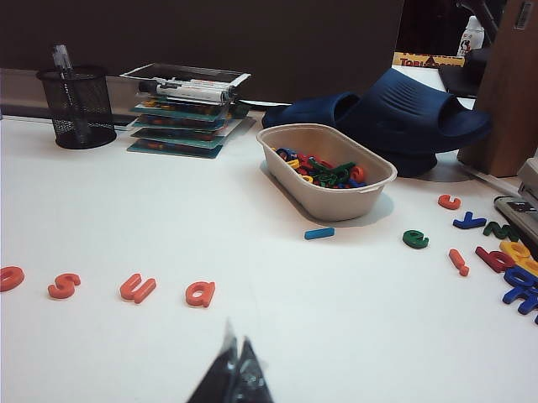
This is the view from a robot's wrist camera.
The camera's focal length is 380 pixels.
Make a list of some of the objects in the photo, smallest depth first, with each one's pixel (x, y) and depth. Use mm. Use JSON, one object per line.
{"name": "red plastic letter", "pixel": [127, 291], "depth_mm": 305}
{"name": "red plastic letter", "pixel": [208, 290], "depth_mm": 309}
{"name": "red plastic letter", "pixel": [65, 284], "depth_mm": 309}
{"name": "red plastic letter", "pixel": [10, 276], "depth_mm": 313}
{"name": "red plastic letter", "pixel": [499, 261], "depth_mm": 361}
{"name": "blue plastic letter", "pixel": [468, 222], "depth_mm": 410}
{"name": "brown cardboard box", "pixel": [508, 91], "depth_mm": 471}
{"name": "beige plastic container", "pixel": [326, 142], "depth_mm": 522}
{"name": "black mesh pen holder", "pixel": [78, 102], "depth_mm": 524}
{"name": "white bottle", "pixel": [472, 38], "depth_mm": 1154}

